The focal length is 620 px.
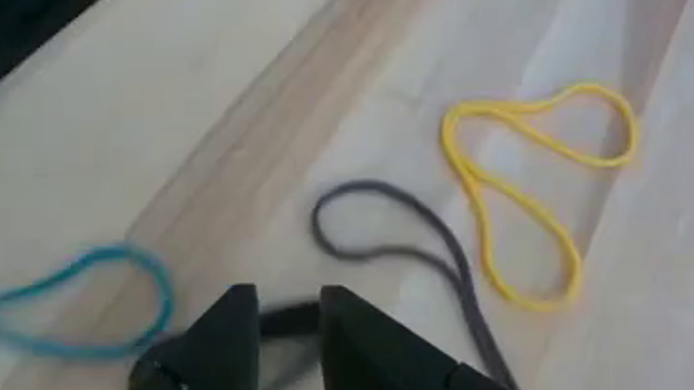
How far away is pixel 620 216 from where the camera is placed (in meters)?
0.230

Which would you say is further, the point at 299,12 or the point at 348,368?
the point at 299,12

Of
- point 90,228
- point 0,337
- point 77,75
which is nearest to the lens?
point 0,337

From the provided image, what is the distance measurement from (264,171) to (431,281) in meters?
0.061

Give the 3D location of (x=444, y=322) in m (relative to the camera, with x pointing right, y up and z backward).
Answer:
(0.028, -0.037, -0.189)

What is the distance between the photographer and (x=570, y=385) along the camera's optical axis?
191 millimetres

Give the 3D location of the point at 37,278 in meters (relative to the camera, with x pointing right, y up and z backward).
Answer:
(-0.084, -0.023, -0.158)

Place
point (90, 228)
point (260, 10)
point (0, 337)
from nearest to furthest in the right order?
point (0, 337), point (90, 228), point (260, 10)

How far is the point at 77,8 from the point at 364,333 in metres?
0.176

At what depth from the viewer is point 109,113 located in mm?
191

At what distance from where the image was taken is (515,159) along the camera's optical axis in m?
0.230

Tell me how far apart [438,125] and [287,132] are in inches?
2.18

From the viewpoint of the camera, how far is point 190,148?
0.633 ft

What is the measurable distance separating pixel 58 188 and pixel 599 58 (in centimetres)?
21.5

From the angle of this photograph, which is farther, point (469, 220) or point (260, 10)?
point (260, 10)

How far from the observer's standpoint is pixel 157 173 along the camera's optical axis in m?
0.185

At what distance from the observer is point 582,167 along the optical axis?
0.778ft

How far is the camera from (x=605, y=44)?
0.906ft

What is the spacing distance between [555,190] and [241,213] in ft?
0.362

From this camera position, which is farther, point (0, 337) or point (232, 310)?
point (0, 337)

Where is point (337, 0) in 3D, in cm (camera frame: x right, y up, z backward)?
(-0.5, 7.5, -24.6)

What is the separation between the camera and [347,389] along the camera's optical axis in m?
0.091

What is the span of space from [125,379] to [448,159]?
5.04 inches
